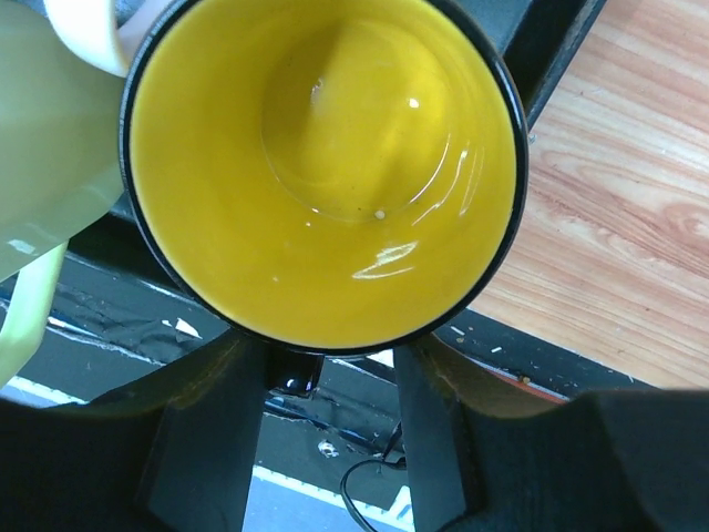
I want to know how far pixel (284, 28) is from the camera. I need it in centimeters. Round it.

12 cm

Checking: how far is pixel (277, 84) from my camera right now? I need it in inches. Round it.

5 in

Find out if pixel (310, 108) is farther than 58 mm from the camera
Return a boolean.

true

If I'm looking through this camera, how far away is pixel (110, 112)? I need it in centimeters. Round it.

14 cm

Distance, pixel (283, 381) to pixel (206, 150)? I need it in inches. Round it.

3 in

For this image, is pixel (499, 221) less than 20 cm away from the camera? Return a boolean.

true

